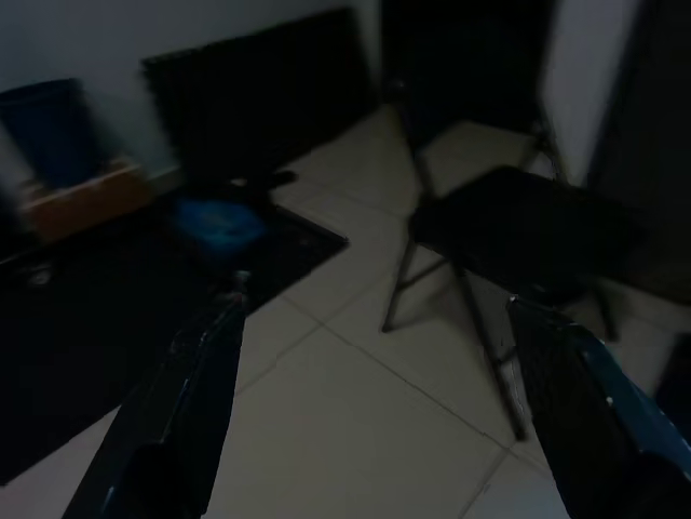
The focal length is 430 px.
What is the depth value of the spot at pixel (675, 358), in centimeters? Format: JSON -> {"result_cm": 98.4}
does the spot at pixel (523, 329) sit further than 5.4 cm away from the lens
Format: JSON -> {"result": true}
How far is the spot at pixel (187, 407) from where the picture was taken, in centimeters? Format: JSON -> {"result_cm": 7.0}
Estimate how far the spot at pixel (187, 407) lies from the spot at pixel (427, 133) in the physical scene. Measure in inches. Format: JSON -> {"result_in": 32.3}
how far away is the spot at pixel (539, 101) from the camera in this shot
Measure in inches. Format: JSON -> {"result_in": 38.3}
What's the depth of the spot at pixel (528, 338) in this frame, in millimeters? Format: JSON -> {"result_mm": 101}
